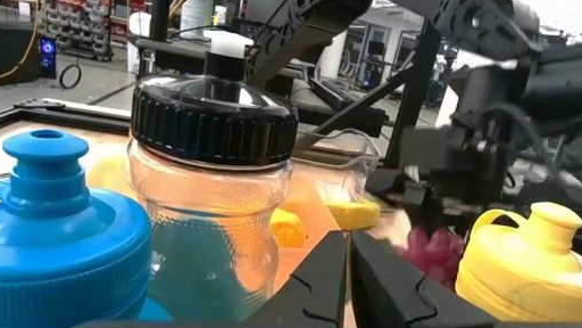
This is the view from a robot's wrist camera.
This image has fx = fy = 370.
What's the length of the vector from the spot at column 7, row 43 to the blue bottle at column 33, row 238? Reply in plain English.
Straight-line distance, the spot at column 7, row 43 to the blue bottle at column 33, row 238: 503.4 centimeters.
Can you tell how far the blue bottle at column 33, row 238 is from the camera? Use a full sentence.
The blue bottle at column 33, row 238 lies at roughly 8.7 centimeters from the camera.
depth from camera for the spot at column 329, row 222
Use a full sentence.
The distance between the lens and the spot at column 329, row 222 is 40.2 centimeters.
Taking 170 centimeters as the threshold, is the spot at column 390, row 142 beyond it from the camera? True or false?
False.
Tell me the distance from the viewpoint to the spot at column 499, row 23. Use a full sentence.
From where the picture was taken, the spot at column 499, row 23 is about 29.5 centimeters away.
Under 65 centimeters from the camera, the spot at column 456, row 19? True or false?
True.
How far apart are the spot at column 9, row 297 and the spot at column 456, row 19 in real space, point to point? Use a full sentence.
Measured point to point, the spot at column 9, row 297 and the spot at column 456, row 19 are 35.8 centimeters apart.
What distance separates the spot at column 17, row 6 from the camera? Use a full sentence.
Measured from the camera, the spot at column 17, row 6 is 452.4 centimeters away.
